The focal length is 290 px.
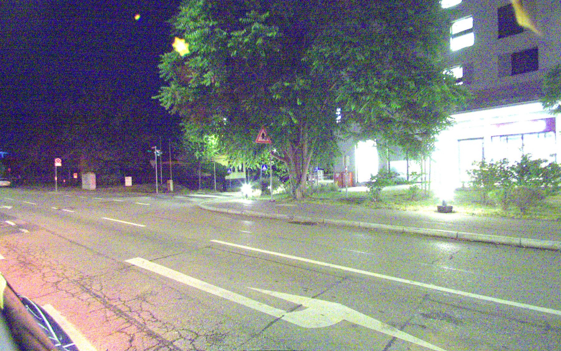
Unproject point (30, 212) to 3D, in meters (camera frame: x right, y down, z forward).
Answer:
(-10.54, 1.58, 12.52)

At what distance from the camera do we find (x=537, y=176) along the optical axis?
947 centimetres

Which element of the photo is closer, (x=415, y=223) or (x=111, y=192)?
(x=415, y=223)

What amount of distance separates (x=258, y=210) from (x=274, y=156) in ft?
13.6

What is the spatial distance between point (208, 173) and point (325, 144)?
97.7 feet

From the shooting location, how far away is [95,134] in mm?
28957

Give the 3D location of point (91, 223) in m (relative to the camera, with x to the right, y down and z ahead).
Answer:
(-5.69, 1.46, 8.99)

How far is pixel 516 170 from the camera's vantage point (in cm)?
996

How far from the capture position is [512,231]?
20.1 ft

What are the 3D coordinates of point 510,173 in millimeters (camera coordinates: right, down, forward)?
(8202, -42, 10193)

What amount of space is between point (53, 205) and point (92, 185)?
1563cm

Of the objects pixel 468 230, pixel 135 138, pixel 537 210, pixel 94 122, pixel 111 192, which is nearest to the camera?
pixel 468 230

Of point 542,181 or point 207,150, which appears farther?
point 207,150

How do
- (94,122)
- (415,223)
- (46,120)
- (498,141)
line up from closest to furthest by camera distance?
1. (415,223)
2. (498,141)
3. (94,122)
4. (46,120)

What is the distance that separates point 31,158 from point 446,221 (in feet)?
152

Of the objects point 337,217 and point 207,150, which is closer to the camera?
point 337,217

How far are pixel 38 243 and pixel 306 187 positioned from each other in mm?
9552

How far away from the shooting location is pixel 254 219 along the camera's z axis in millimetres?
9445

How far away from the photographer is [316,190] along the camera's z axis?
20201 millimetres

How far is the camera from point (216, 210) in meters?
11.5

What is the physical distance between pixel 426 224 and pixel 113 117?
30.4 meters

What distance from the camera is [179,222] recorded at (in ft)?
29.2

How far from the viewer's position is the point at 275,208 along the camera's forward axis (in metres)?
10.6
